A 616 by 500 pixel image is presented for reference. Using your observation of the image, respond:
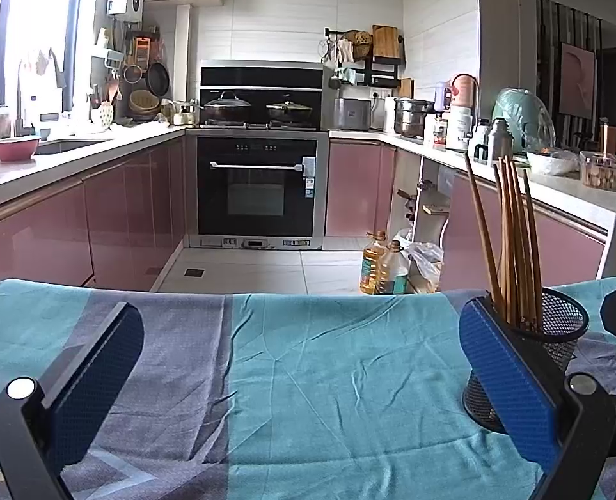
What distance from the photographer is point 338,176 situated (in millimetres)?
2470

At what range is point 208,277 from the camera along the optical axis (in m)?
2.163

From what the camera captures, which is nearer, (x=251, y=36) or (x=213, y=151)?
(x=213, y=151)

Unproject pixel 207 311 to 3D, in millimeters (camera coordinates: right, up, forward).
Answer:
(-108, -68, 417)

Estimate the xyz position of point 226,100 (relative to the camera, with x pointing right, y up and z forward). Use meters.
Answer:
(-0.546, 0.989, 2.464)

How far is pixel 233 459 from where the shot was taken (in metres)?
0.246

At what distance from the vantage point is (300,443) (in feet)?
0.878

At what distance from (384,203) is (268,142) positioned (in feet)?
2.701

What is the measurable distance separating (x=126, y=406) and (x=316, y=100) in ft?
8.733

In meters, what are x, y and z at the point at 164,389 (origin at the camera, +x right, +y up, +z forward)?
(-0.119, -0.121, 0.305)

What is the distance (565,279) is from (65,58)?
2.573m

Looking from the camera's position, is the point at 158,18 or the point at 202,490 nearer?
the point at 202,490

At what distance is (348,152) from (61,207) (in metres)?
1.849

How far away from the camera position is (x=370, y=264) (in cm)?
202.2

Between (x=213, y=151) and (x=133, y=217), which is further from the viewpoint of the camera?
(x=213, y=151)

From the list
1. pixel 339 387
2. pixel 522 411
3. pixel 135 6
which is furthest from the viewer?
pixel 135 6

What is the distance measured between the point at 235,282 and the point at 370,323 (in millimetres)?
1760

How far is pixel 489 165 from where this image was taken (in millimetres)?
1131

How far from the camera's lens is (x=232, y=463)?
0.242 metres

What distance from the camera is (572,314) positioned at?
270 mm

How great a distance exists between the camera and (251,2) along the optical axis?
98.27 inches

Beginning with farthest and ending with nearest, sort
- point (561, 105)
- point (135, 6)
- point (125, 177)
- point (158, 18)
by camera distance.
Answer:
1. point (561, 105)
2. point (158, 18)
3. point (135, 6)
4. point (125, 177)

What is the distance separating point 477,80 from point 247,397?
6.150 ft
